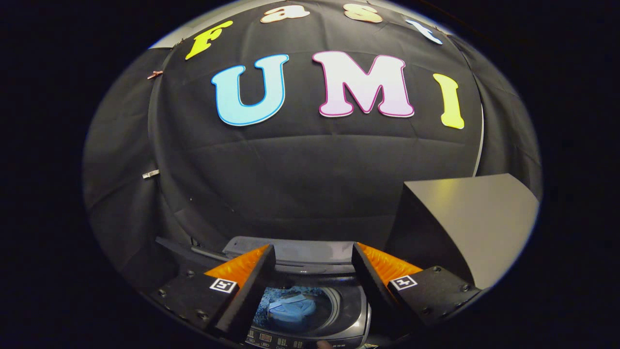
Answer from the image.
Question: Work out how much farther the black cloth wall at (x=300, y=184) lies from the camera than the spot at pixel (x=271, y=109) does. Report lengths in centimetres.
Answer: 7.3

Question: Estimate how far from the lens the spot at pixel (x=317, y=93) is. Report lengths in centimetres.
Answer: 33.9

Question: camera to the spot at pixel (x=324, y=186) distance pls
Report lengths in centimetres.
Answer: 43.3

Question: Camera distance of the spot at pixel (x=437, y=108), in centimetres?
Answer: 31.6

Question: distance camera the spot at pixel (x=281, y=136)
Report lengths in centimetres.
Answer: 38.7

